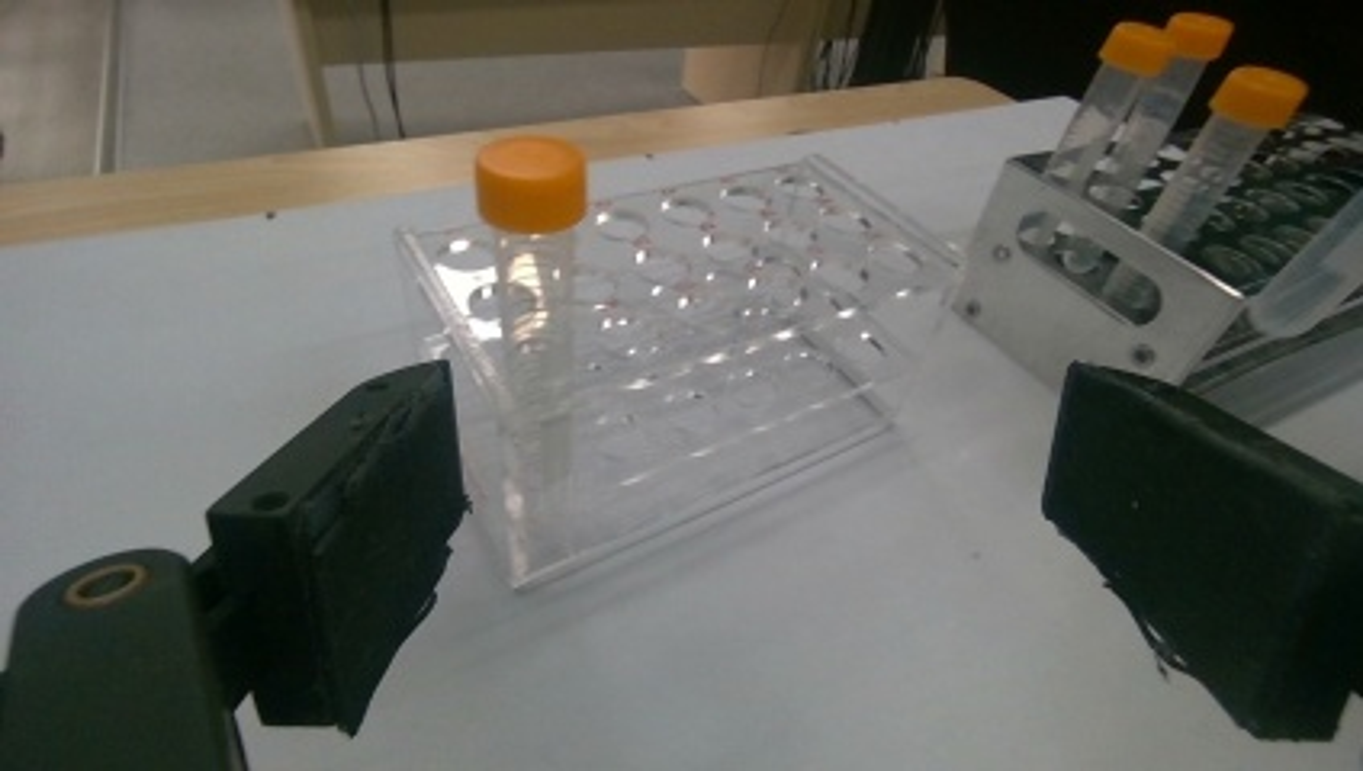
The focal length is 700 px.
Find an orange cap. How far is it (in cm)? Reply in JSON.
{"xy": [532, 168], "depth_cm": 12.6}
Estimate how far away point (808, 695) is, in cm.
18.5
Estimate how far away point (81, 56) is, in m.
1.990
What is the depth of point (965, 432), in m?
0.268
